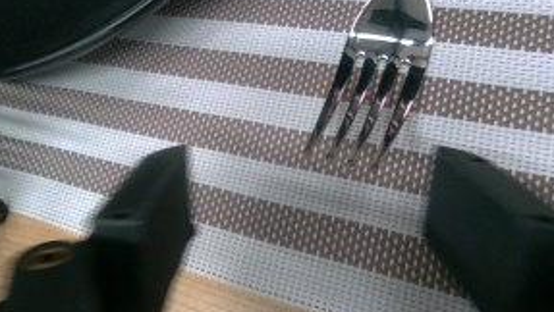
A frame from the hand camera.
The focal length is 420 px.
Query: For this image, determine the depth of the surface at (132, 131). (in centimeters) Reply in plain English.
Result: The camera's distance to the surface at (132, 131) comes out to 14.2 centimeters.
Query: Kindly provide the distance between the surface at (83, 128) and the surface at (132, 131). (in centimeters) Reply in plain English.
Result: The distance from the surface at (83, 128) to the surface at (132, 131) is 2.1 centimeters.
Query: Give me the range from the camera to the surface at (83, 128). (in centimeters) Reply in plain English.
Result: Measured from the camera, the surface at (83, 128) is 14.8 centimeters away.
